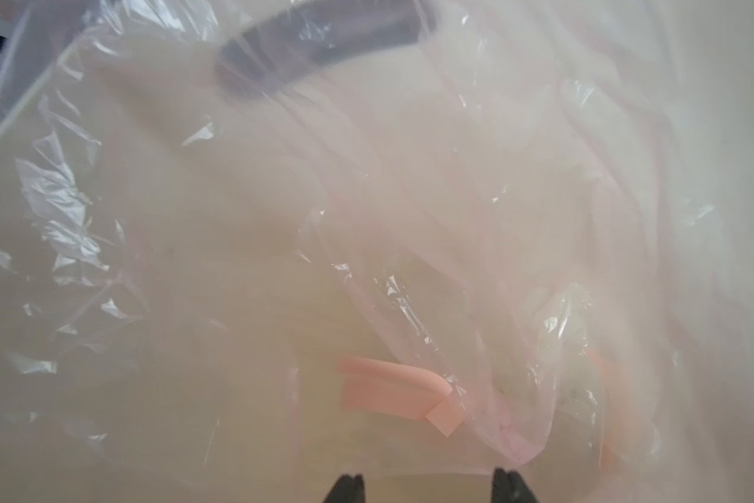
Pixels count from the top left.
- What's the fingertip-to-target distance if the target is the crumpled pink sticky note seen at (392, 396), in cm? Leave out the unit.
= 16.6
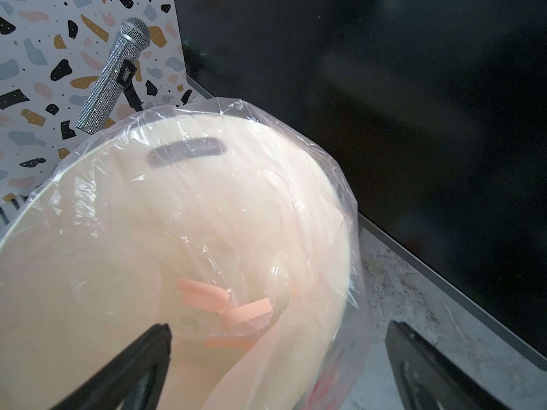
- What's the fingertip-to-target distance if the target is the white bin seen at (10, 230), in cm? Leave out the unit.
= 22.1
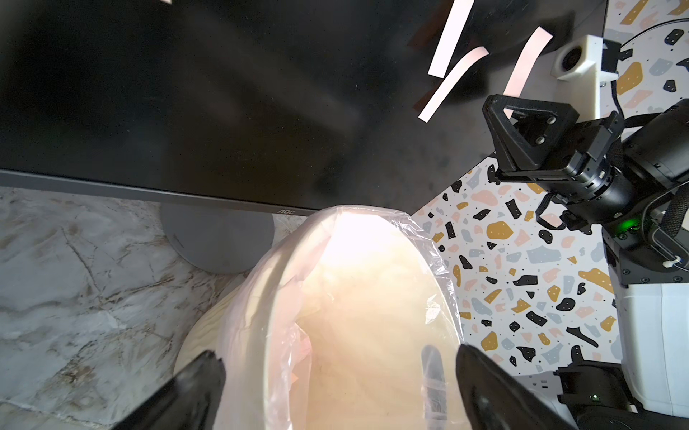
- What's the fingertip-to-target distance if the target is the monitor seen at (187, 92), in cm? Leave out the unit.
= 17.4
